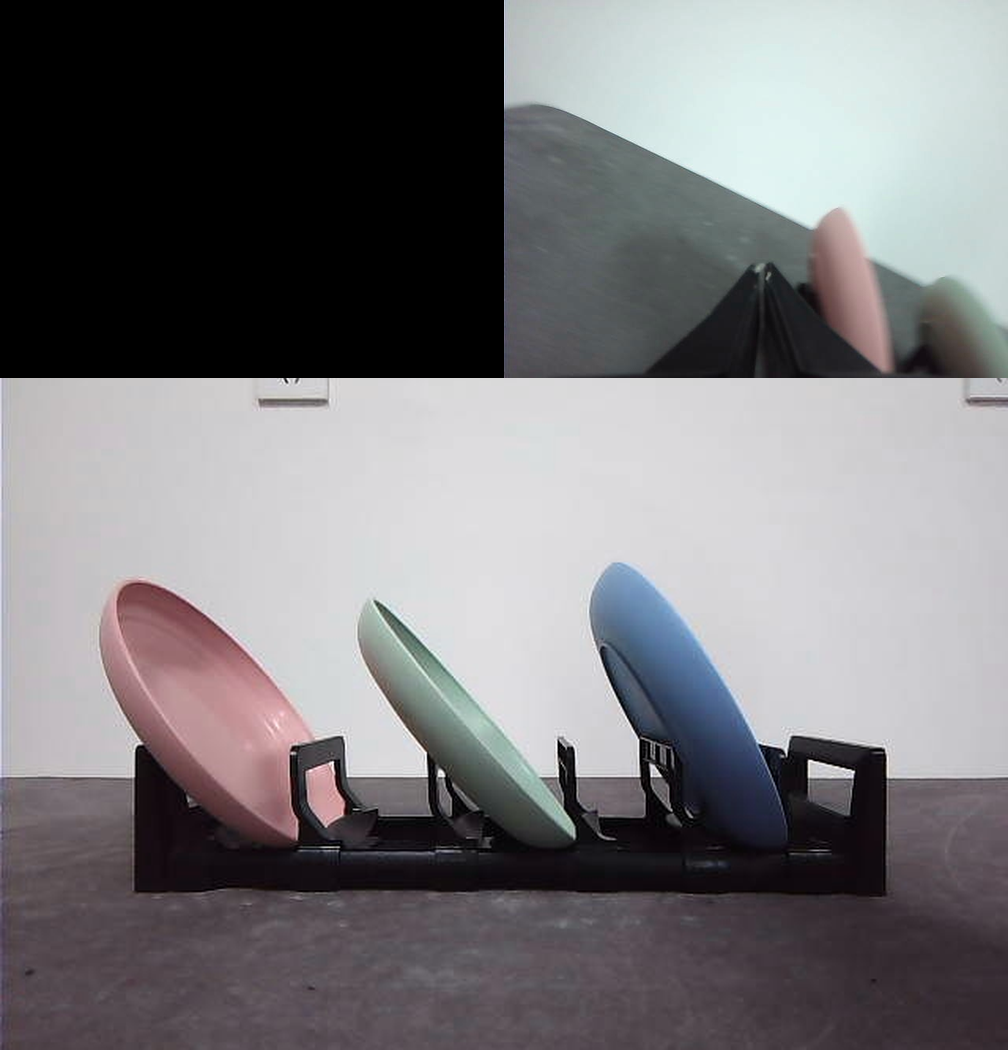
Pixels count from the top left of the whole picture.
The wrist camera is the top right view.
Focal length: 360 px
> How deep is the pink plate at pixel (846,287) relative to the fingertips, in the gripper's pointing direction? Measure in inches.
4.0 in
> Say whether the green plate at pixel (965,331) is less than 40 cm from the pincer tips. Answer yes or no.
yes
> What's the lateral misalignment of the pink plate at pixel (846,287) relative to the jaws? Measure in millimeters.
57 mm right
